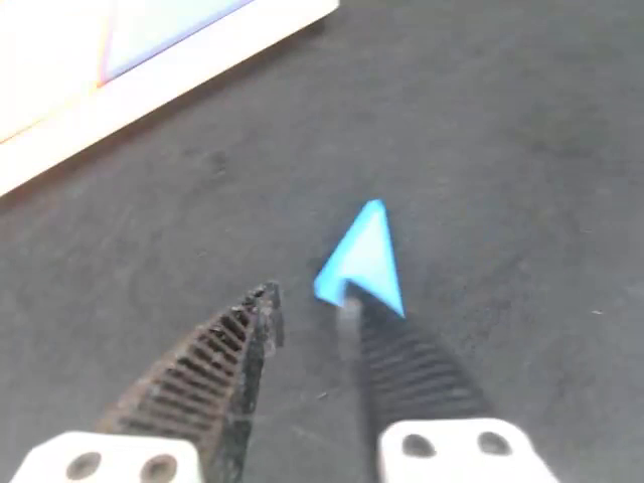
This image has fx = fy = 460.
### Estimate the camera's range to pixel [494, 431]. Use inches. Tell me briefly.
In camera coordinates, pixel [494, 431] has a depth of 3.1 inches.

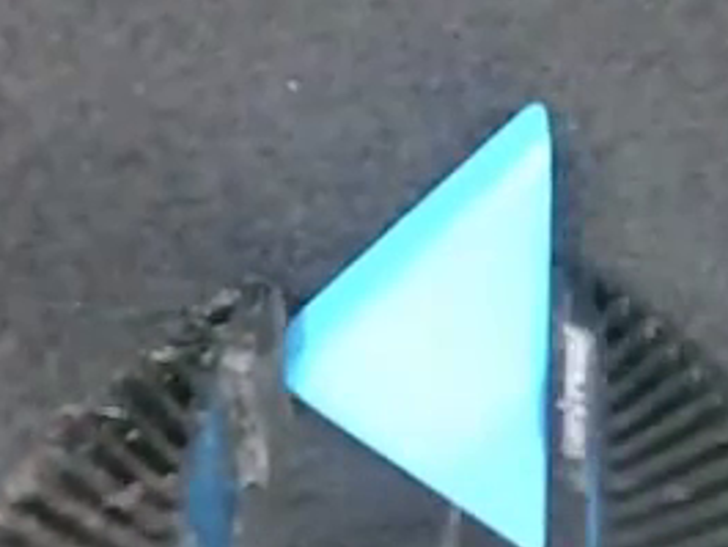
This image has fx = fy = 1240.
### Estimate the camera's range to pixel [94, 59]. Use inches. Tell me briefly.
In camera coordinates, pixel [94, 59] has a depth of 4.3 inches.

